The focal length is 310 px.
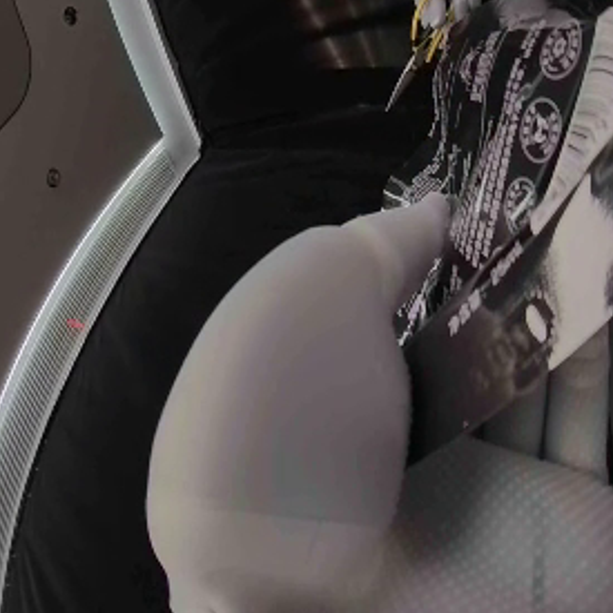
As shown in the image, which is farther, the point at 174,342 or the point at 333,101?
the point at 333,101

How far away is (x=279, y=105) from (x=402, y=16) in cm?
70.5

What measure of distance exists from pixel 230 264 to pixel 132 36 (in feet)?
3.34

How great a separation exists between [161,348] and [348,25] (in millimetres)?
1252

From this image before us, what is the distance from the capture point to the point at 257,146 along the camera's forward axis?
1504mm

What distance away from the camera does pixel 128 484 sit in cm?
78.9

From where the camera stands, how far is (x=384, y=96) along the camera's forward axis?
49.14 inches

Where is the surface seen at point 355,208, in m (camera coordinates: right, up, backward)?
(0.171, 0.282, -1.050)

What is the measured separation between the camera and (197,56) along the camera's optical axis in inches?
51.56

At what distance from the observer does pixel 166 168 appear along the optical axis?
147.8 centimetres

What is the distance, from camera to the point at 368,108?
130.9 centimetres

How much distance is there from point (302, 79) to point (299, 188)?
1.600 ft

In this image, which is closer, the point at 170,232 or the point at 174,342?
the point at 174,342

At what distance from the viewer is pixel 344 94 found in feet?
4.30

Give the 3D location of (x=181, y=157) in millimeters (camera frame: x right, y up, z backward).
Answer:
(-706, 632, -1544)

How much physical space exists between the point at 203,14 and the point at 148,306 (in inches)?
42.56

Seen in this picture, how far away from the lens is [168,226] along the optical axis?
1373mm

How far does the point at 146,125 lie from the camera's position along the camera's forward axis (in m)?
1.33

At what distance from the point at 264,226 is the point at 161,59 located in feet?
3.09

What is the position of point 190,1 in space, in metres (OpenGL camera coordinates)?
(-0.609, 1.109, -1.115)

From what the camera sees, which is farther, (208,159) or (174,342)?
(208,159)
